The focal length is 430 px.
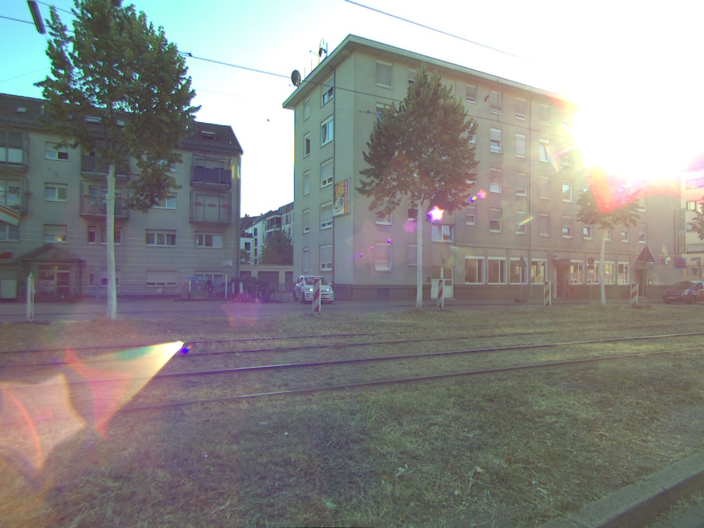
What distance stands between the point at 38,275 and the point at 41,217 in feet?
13.9

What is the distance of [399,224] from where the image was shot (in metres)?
27.0

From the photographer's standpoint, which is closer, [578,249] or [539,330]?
[539,330]

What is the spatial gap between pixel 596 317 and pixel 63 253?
3365 centimetres

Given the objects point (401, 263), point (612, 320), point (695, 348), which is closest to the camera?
point (695, 348)

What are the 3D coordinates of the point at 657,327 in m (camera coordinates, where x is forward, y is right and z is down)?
(12.93, 8.74, 1.76)

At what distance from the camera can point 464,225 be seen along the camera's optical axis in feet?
97.3

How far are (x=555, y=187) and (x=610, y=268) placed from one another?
9.23 m

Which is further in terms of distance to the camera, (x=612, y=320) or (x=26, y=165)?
(x=26, y=165)

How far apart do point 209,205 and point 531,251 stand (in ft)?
84.6

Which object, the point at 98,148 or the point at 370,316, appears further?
the point at 370,316

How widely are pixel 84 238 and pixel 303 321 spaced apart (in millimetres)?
27480

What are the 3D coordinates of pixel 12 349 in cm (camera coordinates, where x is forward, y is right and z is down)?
(739, -605, 146)

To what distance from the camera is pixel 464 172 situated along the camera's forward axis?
588 inches

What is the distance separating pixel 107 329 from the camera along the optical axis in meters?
9.36

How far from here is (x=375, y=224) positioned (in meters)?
26.2

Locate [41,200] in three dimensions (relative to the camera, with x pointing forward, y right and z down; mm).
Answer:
(30264, -22549, -4392)

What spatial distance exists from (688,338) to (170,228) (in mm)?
33154

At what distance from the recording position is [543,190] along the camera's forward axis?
110 feet

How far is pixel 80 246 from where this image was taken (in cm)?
3137

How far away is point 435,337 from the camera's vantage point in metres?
9.95

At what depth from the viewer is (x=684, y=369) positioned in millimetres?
6731

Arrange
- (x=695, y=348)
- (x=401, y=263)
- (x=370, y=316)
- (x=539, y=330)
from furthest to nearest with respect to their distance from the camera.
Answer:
(x=401, y=263) → (x=370, y=316) → (x=539, y=330) → (x=695, y=348)
